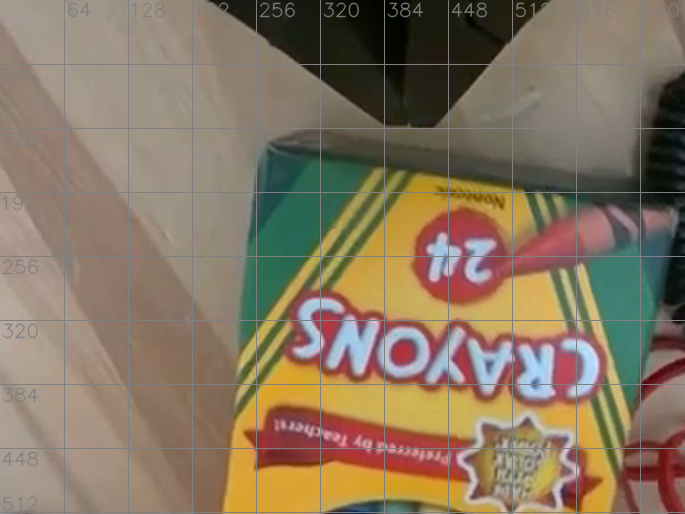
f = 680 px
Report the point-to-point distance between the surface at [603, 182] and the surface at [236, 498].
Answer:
~9.2 cm
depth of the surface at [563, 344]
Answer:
About 11.5 cm from the camera.
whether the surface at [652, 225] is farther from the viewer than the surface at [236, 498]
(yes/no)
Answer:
no
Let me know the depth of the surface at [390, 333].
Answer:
About 11.9 cm.
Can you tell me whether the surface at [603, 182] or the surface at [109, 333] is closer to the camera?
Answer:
That would be the surface at [603, 182].
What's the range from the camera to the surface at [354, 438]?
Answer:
The surface at [354, 438] sits about 12.4 cm away.
